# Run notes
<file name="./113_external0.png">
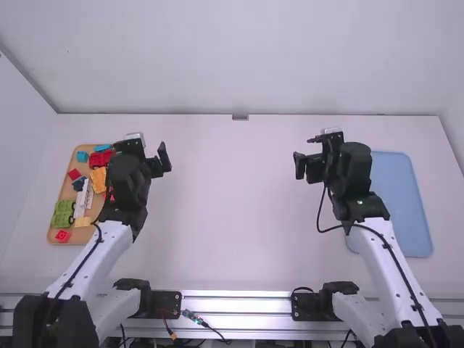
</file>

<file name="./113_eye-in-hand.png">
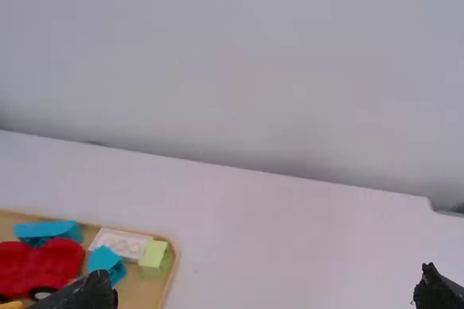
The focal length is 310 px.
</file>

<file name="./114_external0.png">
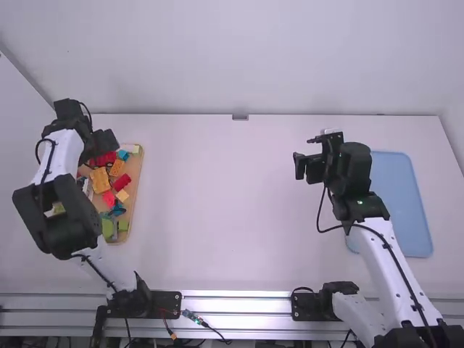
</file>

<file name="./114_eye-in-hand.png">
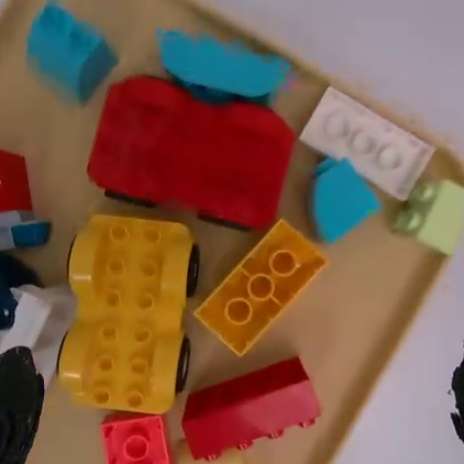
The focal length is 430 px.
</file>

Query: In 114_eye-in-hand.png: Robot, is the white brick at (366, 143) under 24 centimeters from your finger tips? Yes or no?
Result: yes
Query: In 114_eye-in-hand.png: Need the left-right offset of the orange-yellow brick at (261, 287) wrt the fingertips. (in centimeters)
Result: 0.9 right
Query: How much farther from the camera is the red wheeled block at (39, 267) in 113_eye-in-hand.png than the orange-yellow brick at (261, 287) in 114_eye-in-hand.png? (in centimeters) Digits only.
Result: 10.2
